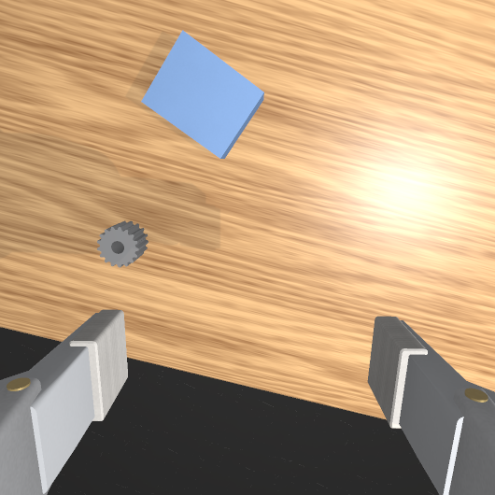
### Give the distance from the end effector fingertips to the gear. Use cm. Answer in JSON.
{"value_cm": 14.2}

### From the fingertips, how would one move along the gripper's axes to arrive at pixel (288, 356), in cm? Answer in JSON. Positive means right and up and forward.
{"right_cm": 2.8, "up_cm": -8.1, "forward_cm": 14.0}

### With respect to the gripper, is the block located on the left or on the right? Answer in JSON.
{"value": "left"}

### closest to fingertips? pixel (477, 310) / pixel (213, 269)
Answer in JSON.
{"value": "pixel (213, 269)"}

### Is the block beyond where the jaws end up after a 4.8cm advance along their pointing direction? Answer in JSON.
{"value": true}

